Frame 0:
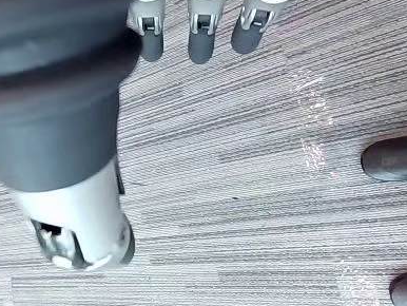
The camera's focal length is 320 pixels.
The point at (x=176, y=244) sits 70.7 centimeters from the camera.
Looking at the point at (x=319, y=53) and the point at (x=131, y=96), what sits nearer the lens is the point at (x=319, y=53).
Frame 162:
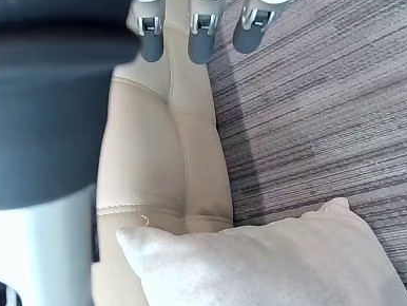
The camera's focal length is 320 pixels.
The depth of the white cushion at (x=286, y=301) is 30.6 centimeters.
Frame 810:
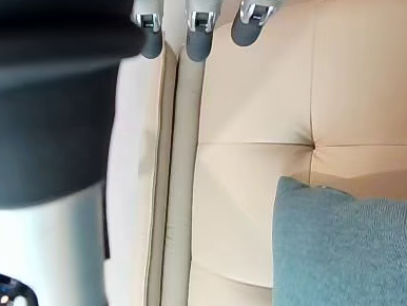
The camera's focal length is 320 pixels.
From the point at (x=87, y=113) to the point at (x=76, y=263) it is 3.6 centimeters.
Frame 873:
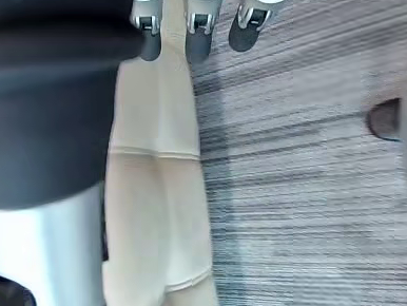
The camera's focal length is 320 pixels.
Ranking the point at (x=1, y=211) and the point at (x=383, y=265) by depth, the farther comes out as the point at (x=383, y=265).
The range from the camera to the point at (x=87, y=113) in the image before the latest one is 6.1 centimeters.
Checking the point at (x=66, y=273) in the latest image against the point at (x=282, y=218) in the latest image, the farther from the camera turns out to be the point at (x=282, y=218) in the latest image.
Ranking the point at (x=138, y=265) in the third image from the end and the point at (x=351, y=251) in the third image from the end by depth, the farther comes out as the point at (x=351, y=251) in the third image from the end.
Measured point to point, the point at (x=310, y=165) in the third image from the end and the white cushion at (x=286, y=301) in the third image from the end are 33.6 centimeters apart.
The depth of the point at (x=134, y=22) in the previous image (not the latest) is 6.1 centimeters.
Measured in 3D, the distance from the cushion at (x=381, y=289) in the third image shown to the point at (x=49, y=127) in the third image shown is 26.7 centimeters.
